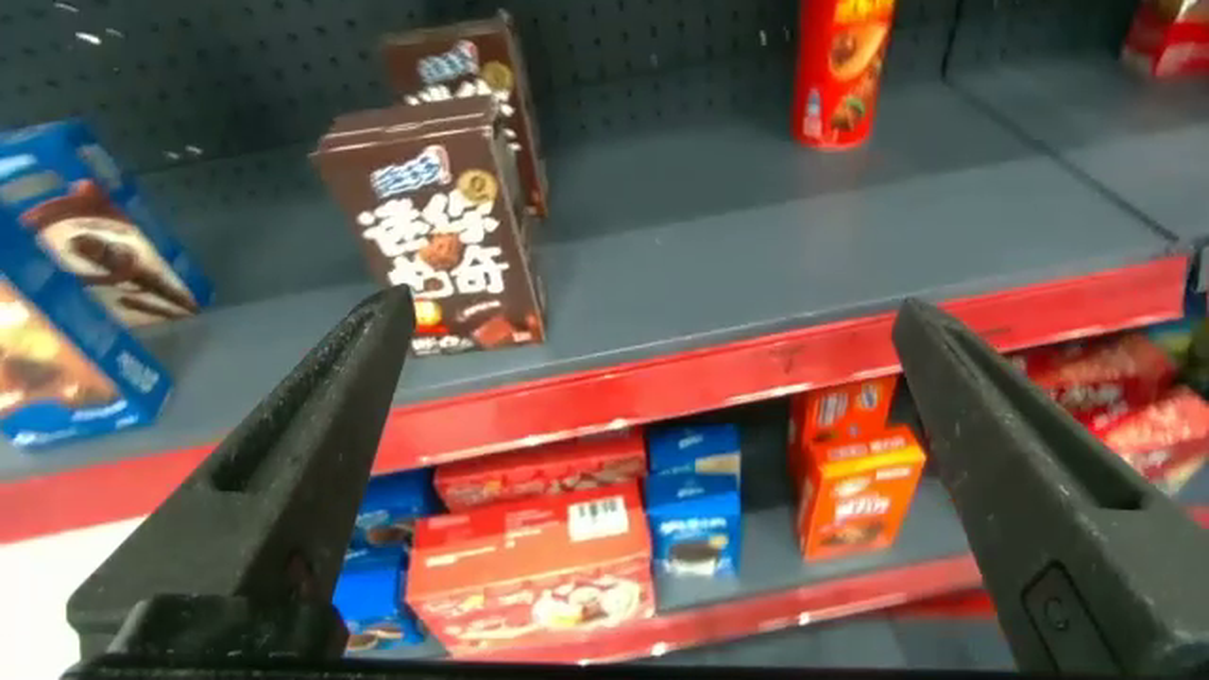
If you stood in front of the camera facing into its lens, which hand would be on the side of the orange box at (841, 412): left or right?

left

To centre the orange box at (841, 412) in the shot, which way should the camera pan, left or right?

right

